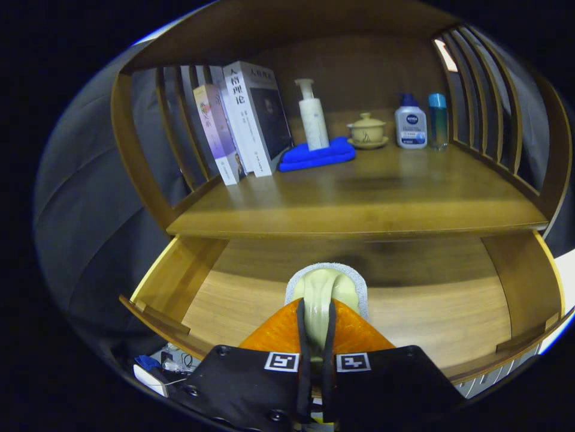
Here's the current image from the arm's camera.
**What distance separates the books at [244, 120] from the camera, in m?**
0.287 metres

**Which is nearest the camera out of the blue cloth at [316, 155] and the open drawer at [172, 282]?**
the open drawer

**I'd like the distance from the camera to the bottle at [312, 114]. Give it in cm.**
31.5 centimetres

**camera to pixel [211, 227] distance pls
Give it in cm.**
23.6 centimetres

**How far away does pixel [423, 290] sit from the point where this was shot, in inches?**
7.1 inches

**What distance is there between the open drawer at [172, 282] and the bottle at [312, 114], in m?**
0.400 metres

